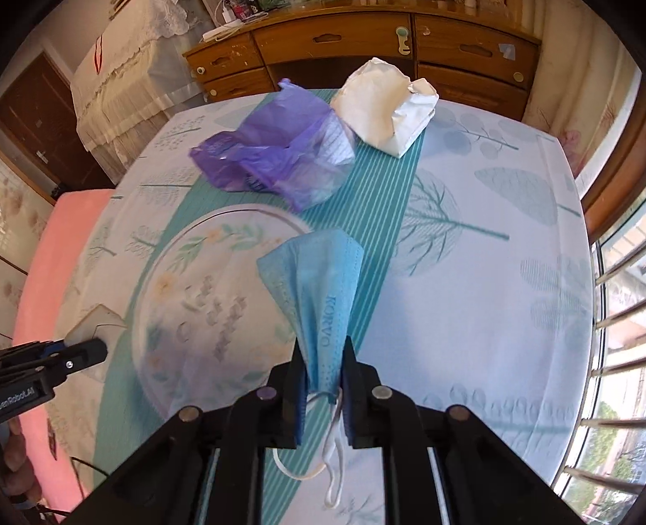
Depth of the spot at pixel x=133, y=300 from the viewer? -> 210 mm
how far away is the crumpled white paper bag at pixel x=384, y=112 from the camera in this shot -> 179 mm
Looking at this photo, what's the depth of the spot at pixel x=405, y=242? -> 171 mm
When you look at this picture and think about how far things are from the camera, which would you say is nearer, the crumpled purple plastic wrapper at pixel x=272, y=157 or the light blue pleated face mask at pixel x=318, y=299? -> the light blue pleated face mask
